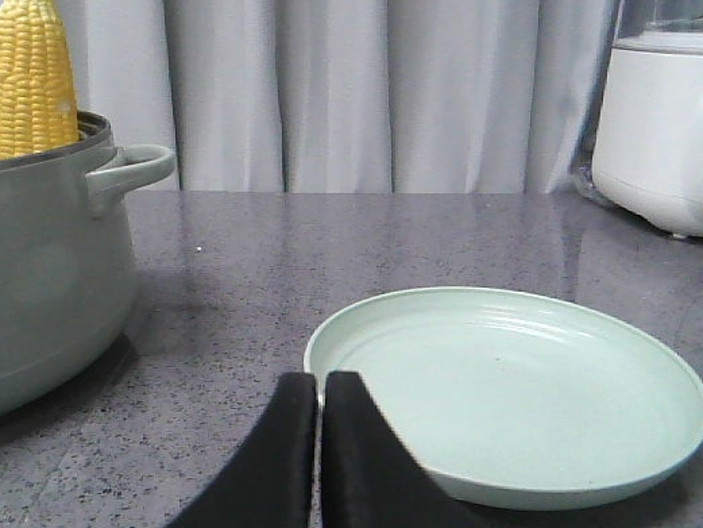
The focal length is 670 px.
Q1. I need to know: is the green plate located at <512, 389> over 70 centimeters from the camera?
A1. no

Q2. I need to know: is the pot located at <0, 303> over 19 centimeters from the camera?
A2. yes

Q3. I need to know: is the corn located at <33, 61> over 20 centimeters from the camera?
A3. yes

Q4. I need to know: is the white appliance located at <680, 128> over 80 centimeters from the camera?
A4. no

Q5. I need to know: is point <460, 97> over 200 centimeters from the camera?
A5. no

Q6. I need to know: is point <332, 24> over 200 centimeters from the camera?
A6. no

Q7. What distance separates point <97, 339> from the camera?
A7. roughly 36.0 centimeters

